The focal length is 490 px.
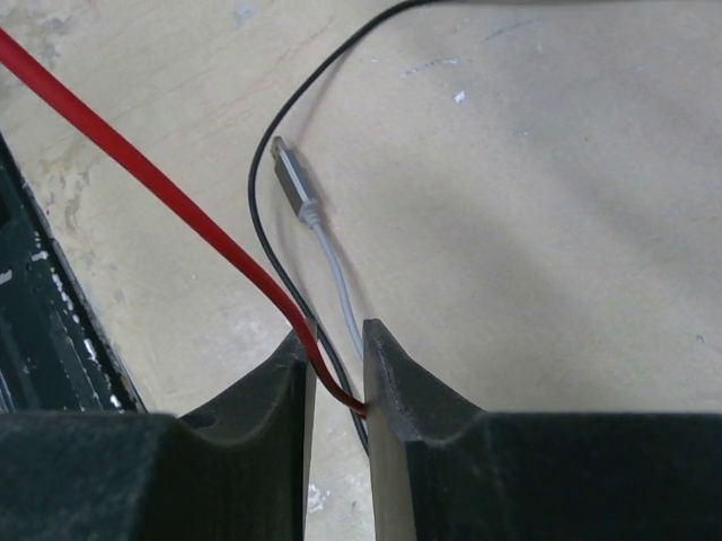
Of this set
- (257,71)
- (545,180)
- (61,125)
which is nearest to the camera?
(545,180)

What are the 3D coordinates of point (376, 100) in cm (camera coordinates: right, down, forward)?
(0.8, -9.1, 26.3)

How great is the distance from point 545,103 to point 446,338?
123mm

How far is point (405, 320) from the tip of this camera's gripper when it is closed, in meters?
0.09

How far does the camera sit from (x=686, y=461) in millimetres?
32

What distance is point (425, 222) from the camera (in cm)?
24.0

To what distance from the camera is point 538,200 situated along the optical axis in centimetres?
22.9

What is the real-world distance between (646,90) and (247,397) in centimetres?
23.3

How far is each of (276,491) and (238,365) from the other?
0.593ft

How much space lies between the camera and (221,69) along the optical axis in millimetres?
297

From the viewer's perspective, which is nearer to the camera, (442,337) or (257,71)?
(442,337)

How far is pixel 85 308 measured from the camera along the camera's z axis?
288 millimetres

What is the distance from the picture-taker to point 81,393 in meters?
0.27

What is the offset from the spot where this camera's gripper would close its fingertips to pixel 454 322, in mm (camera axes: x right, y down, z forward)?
(49, 6, 77)

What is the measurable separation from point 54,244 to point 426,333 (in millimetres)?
244

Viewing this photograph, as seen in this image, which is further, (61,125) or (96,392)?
(61,125)

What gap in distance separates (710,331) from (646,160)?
7.8 centimetres

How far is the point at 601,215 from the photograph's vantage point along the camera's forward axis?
22.1 centimetres

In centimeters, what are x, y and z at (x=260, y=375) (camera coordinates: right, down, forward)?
(-2.0, 2.1, 9.7)

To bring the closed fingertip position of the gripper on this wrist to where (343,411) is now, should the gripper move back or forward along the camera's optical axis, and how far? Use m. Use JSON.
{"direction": "forward", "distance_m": 0.080}

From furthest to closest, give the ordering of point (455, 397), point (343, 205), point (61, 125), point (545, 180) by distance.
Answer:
1. point (61, 125)
2. point (343, 205)
3. point (545, 180)
4. point (455, 397)

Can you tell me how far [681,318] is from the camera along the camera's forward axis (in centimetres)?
20.3

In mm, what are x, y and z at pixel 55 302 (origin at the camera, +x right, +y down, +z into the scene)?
(-184, 19, 286)

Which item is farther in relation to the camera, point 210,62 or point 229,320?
point 210,62

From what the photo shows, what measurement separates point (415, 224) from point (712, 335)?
131 millimetres

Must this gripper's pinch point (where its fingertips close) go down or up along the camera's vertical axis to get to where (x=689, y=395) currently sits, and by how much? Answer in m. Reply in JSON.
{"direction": "down", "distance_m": 0.032}

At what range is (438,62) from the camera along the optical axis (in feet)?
0.85
